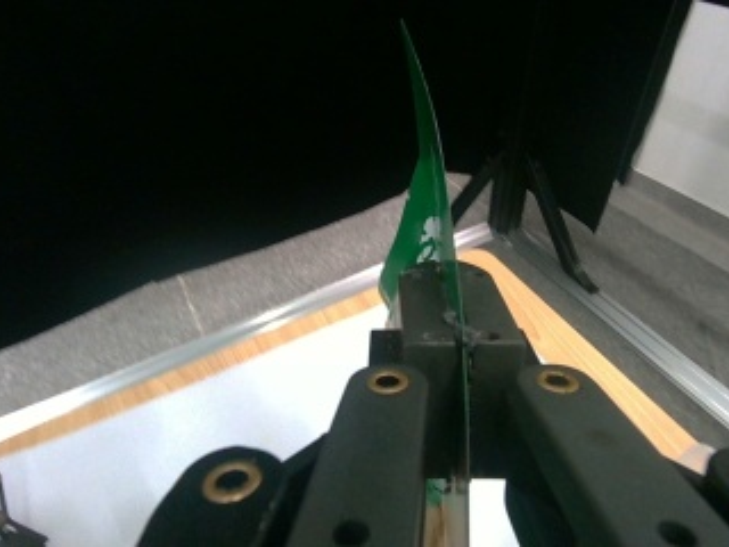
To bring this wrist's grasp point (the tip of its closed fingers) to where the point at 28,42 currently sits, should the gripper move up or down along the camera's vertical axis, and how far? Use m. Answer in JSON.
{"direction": "up", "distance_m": 0.386}

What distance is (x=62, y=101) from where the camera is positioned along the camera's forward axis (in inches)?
36.62

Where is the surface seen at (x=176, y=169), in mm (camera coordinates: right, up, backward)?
(-413, 230, -1124)

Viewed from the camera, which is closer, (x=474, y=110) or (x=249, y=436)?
(x=249, y=436)

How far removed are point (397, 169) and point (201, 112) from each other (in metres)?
0.58

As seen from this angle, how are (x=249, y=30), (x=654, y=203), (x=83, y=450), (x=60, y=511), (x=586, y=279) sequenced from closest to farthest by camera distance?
1. (x=60, y=511)
2. (x=83, y=450)
3. (x=249, y=30)
4. (x=586, y=279)
5. (x=654, y=203)

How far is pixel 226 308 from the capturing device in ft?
4.68

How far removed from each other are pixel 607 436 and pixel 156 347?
1.41 m

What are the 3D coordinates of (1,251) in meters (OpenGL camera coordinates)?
(-0.745, 0.045, -1.064)

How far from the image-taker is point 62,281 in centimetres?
117.8

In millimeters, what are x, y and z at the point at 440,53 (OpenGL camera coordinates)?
(189, 539, -1200)

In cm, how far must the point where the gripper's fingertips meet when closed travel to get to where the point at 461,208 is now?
140.8

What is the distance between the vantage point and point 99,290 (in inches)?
48.95

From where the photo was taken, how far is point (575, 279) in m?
1.41

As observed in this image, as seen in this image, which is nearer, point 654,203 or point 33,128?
point 33,128

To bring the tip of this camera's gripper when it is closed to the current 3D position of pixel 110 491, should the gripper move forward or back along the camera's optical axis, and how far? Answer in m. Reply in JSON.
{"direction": "forward", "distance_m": 0.273}

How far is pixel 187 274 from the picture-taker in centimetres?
153.1

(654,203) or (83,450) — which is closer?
(83,450)

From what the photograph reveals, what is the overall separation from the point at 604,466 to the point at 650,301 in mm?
1511

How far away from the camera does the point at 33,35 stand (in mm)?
841

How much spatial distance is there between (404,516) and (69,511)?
422 millimetres

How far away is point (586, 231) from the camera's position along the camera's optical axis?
158.0cm

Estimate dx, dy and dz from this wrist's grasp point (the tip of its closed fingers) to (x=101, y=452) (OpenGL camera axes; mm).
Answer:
(-226, -137, -298)

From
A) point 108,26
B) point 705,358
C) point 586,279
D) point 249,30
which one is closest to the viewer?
point 108,26

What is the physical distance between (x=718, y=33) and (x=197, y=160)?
1.43 m

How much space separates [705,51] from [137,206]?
1.58m

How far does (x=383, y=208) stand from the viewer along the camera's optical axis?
171.0 cm
